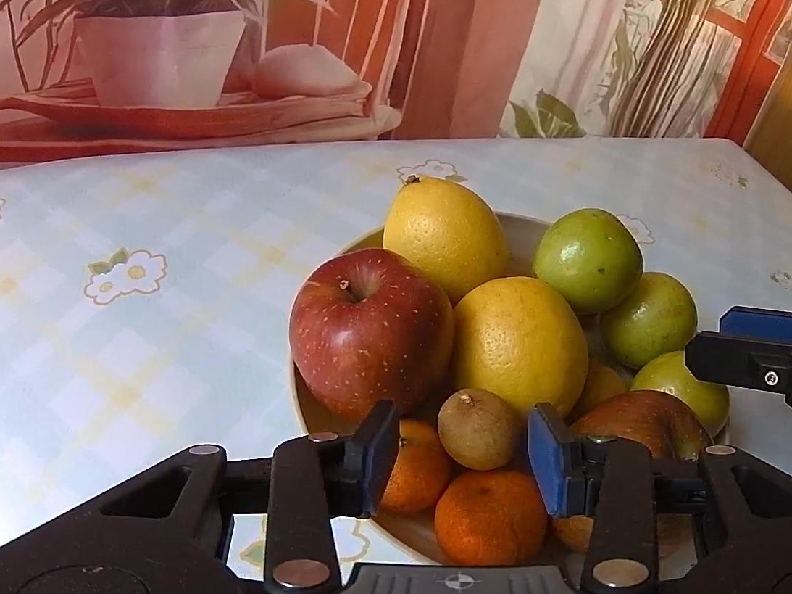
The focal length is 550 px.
<question>In the camera image, which one lacks the other on its left side: the red apple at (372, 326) or the lemon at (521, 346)?</question>
<answer>the red apple</answer>
<question>When shrinking the frame from the right edge only, which survives the crop longest, the red apple or the lemon?</question>
<answer>the red apple</answer>
<question>Ranking the objects by how close they appear to the image's bottom edge, closest first, does the small orange at (489, 516) rank above the red apple?</question>
<answer>yes</answer>
